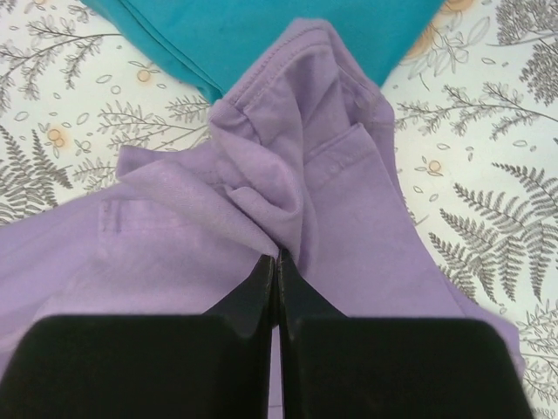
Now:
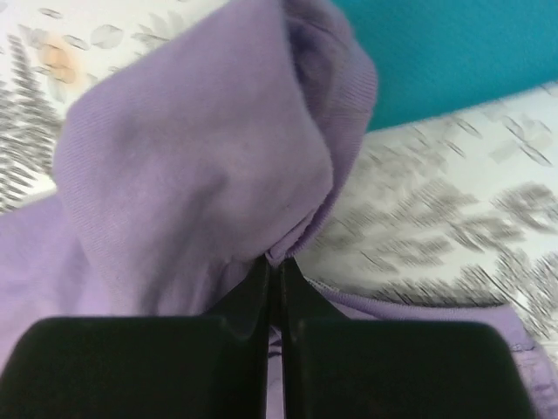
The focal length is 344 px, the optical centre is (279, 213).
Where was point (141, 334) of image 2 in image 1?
on the gripper
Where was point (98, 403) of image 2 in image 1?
on the gripper
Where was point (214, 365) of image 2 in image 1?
on the gripper
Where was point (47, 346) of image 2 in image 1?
on the gripper
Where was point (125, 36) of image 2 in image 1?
[92, 116]
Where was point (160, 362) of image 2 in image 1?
on the gripper
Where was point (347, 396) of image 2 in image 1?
on the gripper
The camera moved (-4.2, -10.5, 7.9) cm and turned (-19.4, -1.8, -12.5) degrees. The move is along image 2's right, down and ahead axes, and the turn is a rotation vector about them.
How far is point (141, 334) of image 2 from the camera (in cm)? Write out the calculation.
In image 1: it moves with the camera, so can't triangulate
Depth by eye ~ 3.3 cm
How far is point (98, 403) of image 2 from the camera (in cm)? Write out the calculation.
In image 1: it moves with the camera, so can't triangulate
Depth by eye ~ 2.9 cm
